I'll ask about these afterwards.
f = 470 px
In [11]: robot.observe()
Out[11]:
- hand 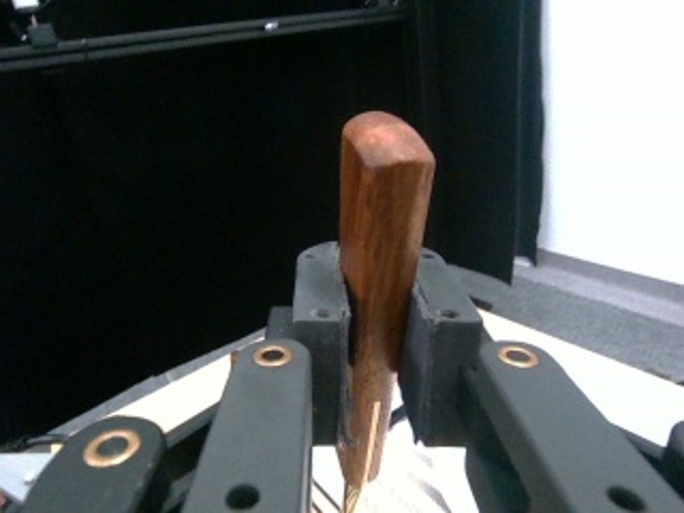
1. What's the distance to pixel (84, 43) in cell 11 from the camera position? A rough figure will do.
1.0 m
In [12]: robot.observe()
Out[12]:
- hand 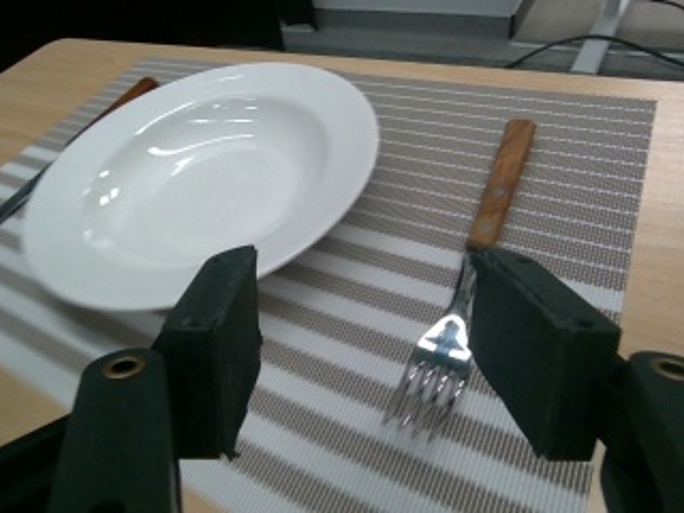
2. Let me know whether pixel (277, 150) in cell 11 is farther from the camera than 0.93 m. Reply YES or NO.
YES
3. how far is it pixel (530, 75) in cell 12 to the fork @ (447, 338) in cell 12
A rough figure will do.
0.2 m
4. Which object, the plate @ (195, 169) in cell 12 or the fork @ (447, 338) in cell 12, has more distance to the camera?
the plate
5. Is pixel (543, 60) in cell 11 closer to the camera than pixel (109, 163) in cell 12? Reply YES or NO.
NO
